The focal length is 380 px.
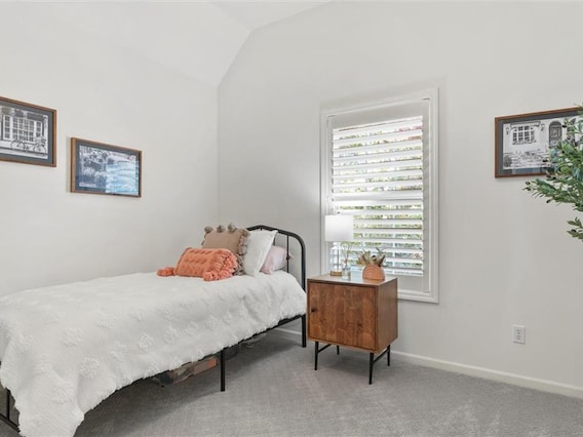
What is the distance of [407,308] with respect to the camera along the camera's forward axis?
9.99 feet

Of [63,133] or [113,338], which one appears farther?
[63,133]

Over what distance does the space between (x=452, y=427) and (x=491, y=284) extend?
108 centimetres

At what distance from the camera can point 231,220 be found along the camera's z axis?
4.15 m

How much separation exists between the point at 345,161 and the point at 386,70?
2.71 ft

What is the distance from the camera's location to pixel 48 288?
2435mm

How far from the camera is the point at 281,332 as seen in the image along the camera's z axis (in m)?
3.72

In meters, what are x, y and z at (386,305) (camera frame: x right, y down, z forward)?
(0.69, 0.63, 2.73)

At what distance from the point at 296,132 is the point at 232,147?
0.85 metres

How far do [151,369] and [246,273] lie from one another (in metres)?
1.14

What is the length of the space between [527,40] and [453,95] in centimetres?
57

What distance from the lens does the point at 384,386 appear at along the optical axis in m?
2.60

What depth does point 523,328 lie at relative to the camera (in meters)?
2.58

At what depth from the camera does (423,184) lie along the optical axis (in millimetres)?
2961

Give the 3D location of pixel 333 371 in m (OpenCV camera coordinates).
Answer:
(0.32, 1.17, 2.87)

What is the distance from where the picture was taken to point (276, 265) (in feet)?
11.0

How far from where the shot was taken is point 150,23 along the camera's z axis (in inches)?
132

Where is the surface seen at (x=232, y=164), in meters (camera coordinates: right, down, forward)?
(-0.64, -0.59, 4.16)

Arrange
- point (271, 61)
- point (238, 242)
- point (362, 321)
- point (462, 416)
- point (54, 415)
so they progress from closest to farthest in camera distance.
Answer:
point (54, 415)
point (462, 416)
point (362, 321)
point (238, 242)
point (271, 61)

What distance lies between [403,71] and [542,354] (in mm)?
2327

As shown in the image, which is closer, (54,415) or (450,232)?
(54,415)

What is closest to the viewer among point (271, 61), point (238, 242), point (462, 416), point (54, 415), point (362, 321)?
point (54, 415)
